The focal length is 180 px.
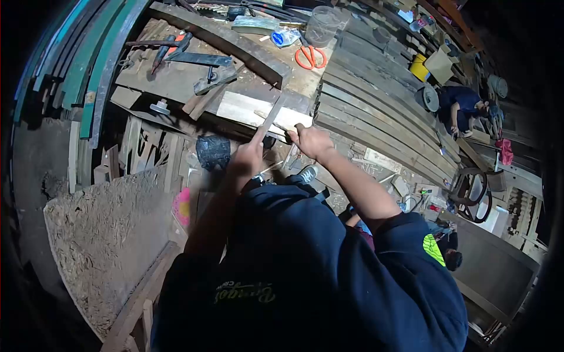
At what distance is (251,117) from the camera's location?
1.697 ft

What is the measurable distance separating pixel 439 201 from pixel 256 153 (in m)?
2.374

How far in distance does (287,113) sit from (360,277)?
0.466m

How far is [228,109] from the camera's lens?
50.4cm

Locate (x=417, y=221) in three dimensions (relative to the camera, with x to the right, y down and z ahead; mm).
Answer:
(228, 69, 228)

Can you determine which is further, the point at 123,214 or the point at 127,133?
the point at 127,133

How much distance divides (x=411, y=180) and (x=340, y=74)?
1.275 meters

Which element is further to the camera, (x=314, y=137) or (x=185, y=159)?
(x=185, y=159)

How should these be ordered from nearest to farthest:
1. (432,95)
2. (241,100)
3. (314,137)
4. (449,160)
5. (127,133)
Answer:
(314,137) < (241,100) < (127,133) < (432,95) < (449,160)

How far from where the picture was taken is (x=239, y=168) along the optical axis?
1.397 feet

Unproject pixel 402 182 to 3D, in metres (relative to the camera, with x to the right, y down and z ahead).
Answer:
(1.219, 0.028, 1.503)

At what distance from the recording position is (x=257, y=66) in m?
0.495

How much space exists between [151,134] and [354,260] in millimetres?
1291

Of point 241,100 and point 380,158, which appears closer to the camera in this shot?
point 241,100

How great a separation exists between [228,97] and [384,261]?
566 millimetres

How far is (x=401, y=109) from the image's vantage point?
137.0 cm

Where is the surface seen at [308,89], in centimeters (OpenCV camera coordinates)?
(9.4, -29.8, 53.6)

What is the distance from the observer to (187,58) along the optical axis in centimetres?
47.1

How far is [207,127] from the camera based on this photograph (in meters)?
1.207

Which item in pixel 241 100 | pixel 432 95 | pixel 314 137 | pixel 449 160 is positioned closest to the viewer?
pixel 314 137

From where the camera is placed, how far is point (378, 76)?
4.380 ft

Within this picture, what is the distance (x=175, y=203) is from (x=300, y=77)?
4.142 feet

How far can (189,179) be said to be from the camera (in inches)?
49.49
